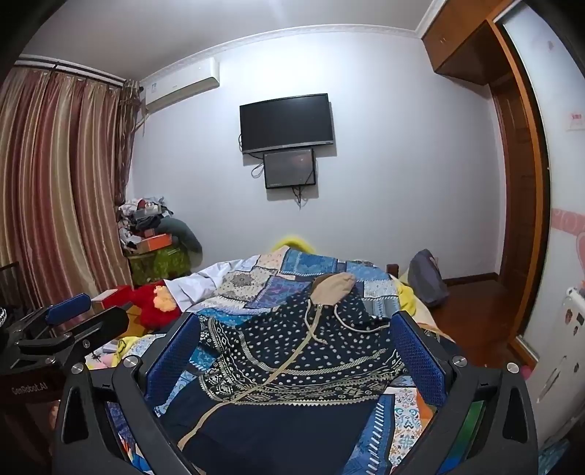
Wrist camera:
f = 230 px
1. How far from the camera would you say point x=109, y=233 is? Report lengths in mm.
Approximately 1498 mm
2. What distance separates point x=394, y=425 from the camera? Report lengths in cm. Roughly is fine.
Approximately 23 cm
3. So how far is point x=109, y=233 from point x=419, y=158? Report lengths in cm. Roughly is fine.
Approximately 277 cm
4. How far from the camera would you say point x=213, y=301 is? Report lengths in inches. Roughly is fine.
Approximately 33 in
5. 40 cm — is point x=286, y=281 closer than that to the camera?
Nope
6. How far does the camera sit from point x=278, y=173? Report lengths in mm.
Approximately 1701 mm
